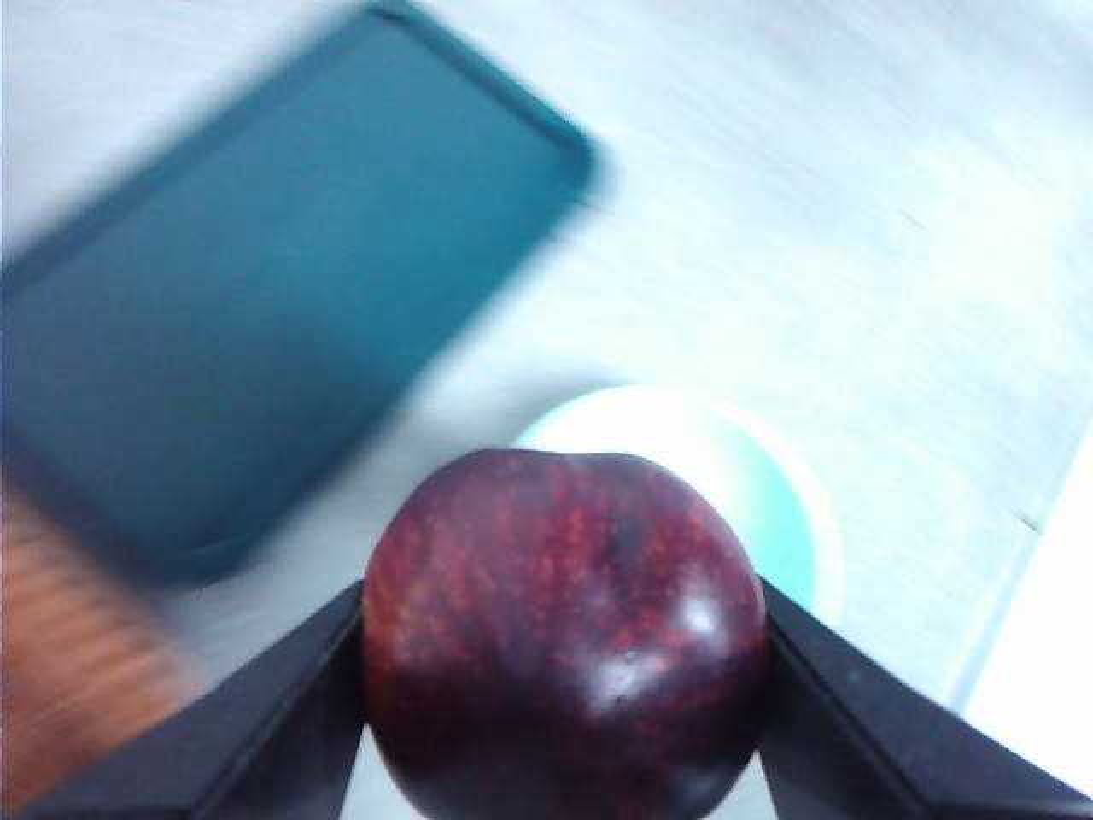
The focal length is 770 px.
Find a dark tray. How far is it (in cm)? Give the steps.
Location: (258, 327)
Endpoints: (154, 158), (395, 403)
Span in pixels = sqrt((395 - 154)^2 + (403 - 158)^2) = 344 px
True span ≈ 15.9 cm
Depth = focal length * true span / span in pixels = 770 * 15.9 / 344 = 35.6 cm
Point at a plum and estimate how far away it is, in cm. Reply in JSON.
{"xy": [564, 638], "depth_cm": 9.1}
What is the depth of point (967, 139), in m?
0.428
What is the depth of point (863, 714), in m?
0.080
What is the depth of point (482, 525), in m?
0.100
